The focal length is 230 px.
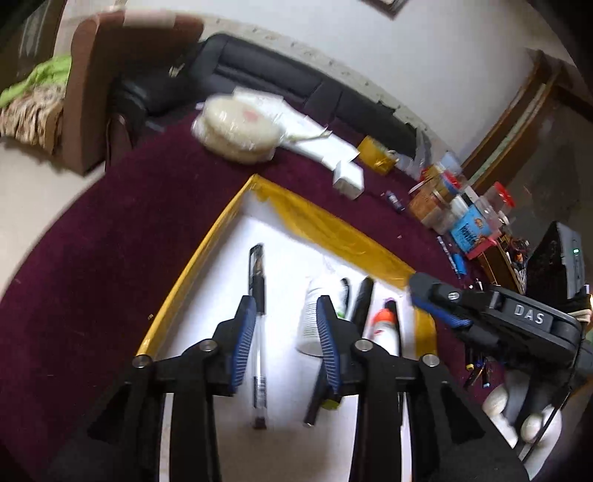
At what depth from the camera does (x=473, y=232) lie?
1.448 feet

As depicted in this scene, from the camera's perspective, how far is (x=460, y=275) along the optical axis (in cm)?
42.1

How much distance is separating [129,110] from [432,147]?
6.887 feet

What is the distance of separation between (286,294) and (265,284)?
0.84 inches

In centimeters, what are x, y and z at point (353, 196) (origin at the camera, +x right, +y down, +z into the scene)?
(11.1, -7.7, 35.7)

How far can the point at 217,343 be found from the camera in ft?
0.261

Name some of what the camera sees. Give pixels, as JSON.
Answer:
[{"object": "pens", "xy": [258, 297]}]

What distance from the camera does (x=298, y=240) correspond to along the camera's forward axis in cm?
23.2

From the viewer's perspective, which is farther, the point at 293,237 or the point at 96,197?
the point at 293,237

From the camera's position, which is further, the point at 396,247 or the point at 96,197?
the point at 396,247

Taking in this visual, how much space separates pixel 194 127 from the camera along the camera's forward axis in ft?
0.831

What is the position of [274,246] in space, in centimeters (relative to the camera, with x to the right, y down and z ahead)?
(-1.0, 0.2, 21.3)

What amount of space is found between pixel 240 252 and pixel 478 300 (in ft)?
0.598

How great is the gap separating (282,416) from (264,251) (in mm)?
137

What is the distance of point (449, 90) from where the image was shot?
1100 mm

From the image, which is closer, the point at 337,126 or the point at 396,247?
the point at 396,247

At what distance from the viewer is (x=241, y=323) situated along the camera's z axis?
96 millimetres
